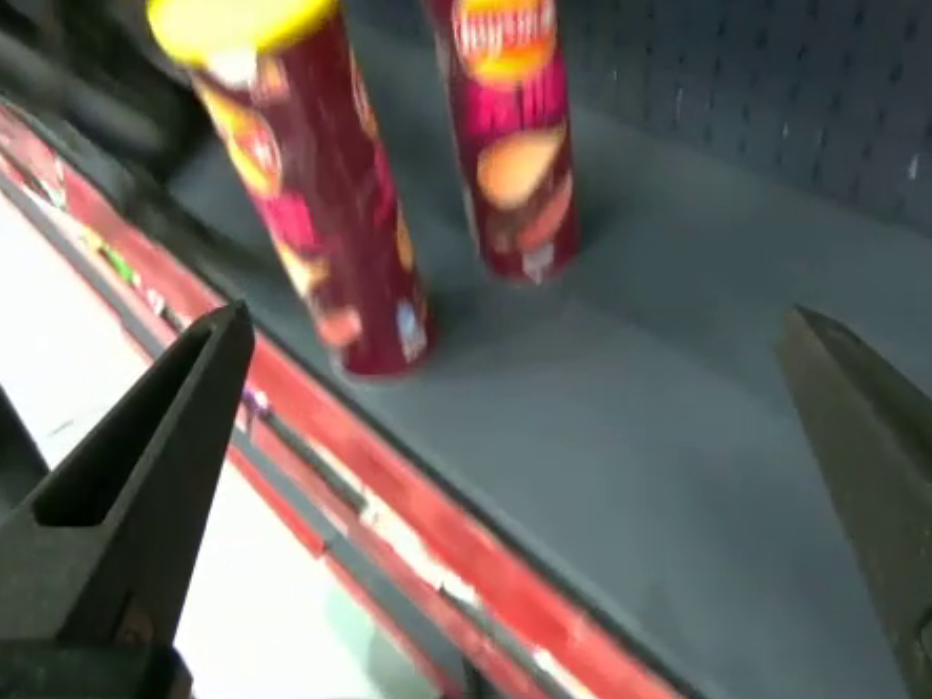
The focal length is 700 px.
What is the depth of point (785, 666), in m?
0.268
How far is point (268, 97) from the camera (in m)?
0.233
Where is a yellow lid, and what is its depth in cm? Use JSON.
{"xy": [219, 11], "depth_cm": 23.0}
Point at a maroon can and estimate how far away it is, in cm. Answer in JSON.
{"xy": [491, 5], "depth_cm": 27.5}
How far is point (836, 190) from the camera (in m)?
0.412
